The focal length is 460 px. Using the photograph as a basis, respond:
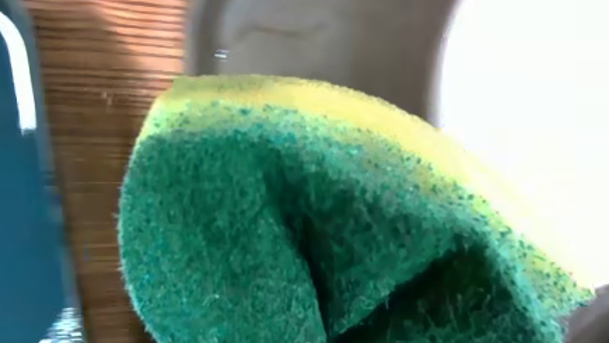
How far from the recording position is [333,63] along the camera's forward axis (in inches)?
7.20

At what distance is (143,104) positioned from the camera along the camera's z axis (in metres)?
0.17

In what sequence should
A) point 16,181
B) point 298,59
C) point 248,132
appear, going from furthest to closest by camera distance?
point 298,59 → point 16,181 → point 248,132

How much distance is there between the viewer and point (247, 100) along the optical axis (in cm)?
6.7

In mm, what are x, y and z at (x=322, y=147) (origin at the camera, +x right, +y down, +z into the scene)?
(3, -3, 63)

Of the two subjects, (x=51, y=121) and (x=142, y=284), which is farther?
(x=51, y=121)

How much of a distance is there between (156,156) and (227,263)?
0.02 meters

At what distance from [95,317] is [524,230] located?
0.16 meters

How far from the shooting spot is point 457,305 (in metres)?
0.06

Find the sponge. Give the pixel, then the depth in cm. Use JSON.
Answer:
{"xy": [322, 270], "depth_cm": 6.6}

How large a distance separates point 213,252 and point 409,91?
15.0 cm

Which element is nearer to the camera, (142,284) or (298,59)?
(142,284)

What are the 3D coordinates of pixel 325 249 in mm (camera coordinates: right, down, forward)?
(3, 11, 66)

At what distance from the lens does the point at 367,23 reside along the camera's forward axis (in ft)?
0.61

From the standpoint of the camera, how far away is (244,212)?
0.06 m

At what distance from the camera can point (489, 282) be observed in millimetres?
62

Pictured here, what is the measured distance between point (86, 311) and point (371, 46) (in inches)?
5.93

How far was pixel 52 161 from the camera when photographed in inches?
6.19
